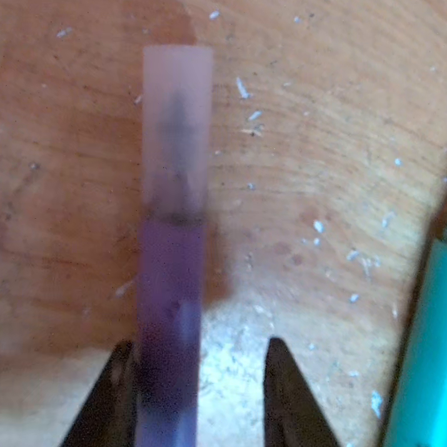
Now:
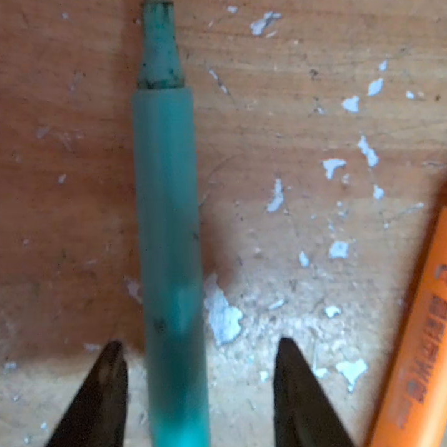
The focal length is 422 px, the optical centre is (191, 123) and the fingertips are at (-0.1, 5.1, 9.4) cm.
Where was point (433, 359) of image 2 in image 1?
out of view
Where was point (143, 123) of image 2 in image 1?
out of view
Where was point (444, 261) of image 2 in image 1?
out of view
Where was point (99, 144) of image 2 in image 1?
[389, 274]
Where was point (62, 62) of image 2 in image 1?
[383, 199]
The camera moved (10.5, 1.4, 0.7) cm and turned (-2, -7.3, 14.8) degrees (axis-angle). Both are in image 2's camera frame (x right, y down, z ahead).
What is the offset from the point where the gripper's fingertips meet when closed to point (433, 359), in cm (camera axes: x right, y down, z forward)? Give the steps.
Same point in image 1: out of view, so can't triangulate
Depth by eye ≈ 11.5 cm
Right of the camera ≈ 6.6 cm
Down from the camera ≈ 6.0 cm
Offset = (right, down, depth) − fingertips = (6.6, 6.0, 11.5) − (-0.1, 5.1, 9.4) = (6.7, 0.9, 2.1) cm
Between the fingers? no
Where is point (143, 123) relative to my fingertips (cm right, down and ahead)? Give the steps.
Same point in image 1: out of view, so can't triangulate
Depth by eye ≈ 9.9 cm
Right of the camera = (x − centre x) × depth / focal length = (143 − 191) × 9.9 / 422 = -1.1 cm
Down from the camera = (y − centre y) × depth / focal length = (123 − 123) × 9.9 / 422 = 0.0 cm
Offset = (right, down, depth) − fingertips = (-1.1, 0.0, 9.9) − (-0.1, 5.1, 9.4) = (-1.0, -5.1, 0.5) cm
Between the fingers? no
